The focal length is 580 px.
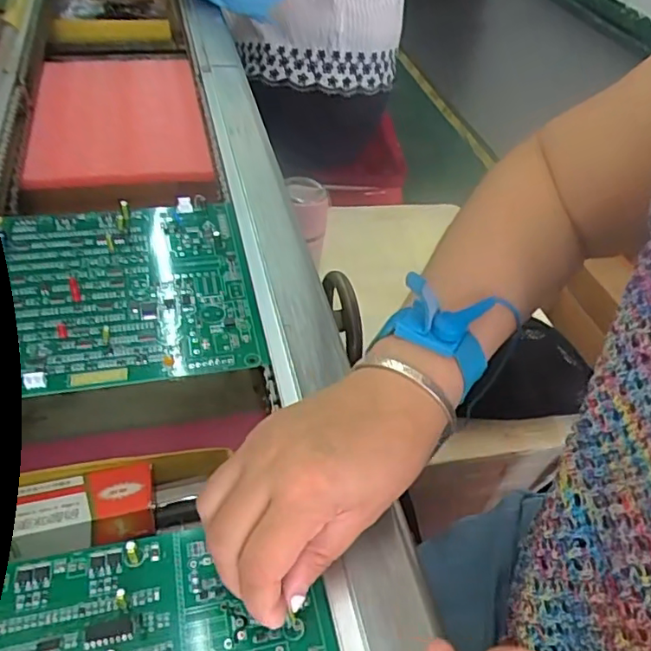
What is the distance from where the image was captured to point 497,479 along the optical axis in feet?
2.080

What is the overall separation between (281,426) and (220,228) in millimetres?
247

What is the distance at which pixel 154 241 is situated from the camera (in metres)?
0.445

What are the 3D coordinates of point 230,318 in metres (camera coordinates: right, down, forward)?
(-0.064, -0.005, 0.393)

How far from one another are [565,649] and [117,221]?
39.5 centimetres

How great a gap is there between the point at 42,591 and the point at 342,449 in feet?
0.502

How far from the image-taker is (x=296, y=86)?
958 millimetres

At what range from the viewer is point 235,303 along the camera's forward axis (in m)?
0.403

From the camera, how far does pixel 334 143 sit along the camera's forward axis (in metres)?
1.028

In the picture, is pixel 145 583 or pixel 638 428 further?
pixel 145 583

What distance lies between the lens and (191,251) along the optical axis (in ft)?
1.432

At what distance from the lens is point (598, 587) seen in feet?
0.814

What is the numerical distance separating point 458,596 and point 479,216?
0.260 metres

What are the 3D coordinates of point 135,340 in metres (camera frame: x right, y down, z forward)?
(-0.122, 0.010, 0.372)

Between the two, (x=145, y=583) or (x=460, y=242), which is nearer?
(x=145, y=583)

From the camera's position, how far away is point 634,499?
23.0 centimetres

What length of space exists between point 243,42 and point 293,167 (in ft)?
0.710

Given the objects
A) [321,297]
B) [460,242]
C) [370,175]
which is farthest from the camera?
[370,175]

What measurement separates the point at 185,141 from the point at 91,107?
125 mm

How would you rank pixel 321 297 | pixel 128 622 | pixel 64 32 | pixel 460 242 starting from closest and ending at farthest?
pixel 128 622 → pixel 460 242 → pixel 321 297 → pixel 64 32

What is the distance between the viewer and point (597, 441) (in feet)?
0.846

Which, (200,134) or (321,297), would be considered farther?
(200,134)

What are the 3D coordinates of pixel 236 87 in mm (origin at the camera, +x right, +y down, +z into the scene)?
(-96, -256, 626)
